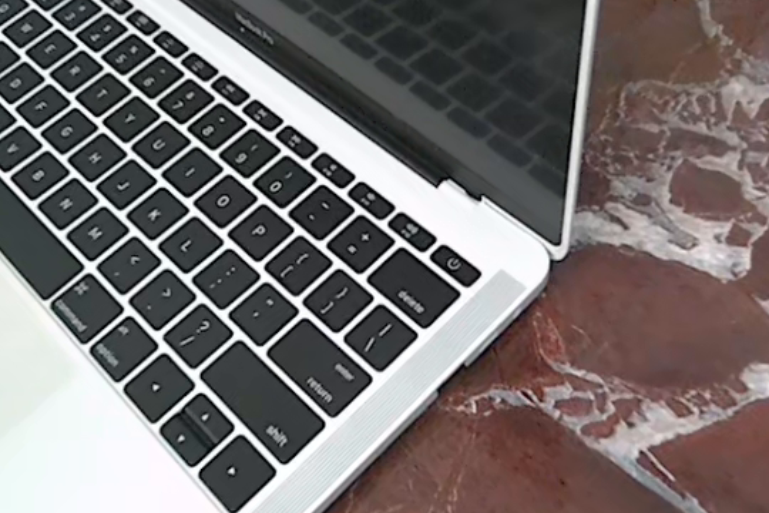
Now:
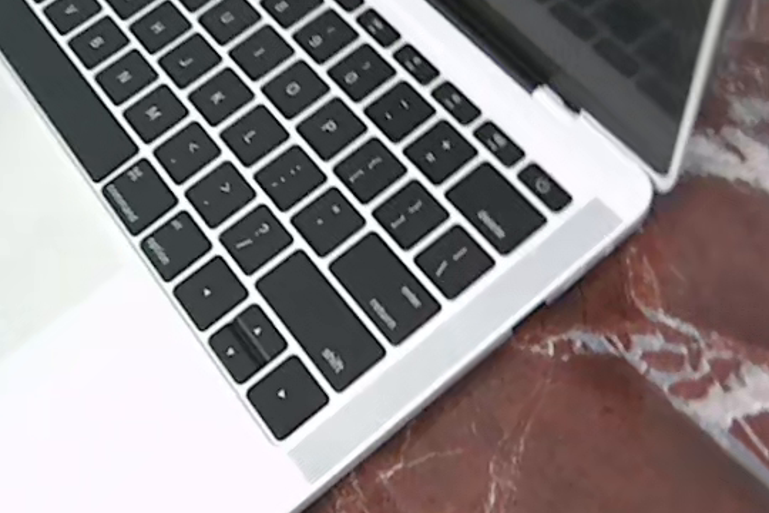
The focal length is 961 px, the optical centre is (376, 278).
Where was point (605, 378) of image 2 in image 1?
[524, 427]
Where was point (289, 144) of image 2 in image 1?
[223, 249]
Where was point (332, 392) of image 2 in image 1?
[278, 464]
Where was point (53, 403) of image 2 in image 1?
[14, 505]
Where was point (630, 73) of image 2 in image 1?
[521, 162]
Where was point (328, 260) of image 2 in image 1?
[265, 347]
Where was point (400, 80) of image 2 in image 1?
[320, 185]
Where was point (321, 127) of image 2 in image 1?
[251, 232]
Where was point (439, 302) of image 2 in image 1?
[369, 374]
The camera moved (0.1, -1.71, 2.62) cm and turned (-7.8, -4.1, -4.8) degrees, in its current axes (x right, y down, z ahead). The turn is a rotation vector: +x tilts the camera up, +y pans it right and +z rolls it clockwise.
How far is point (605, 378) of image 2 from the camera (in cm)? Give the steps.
In image 1: (524, 427)
Lens distortion: small, but non-square pixels can throw off triangulation
Estimated depth ≈ 24.8 cm
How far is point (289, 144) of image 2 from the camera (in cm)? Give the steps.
In image 1: (223, 249)
Lens distortion: small, but non-square pixels can throw off triangulation
Estimated depth ≈ 28.7 cm
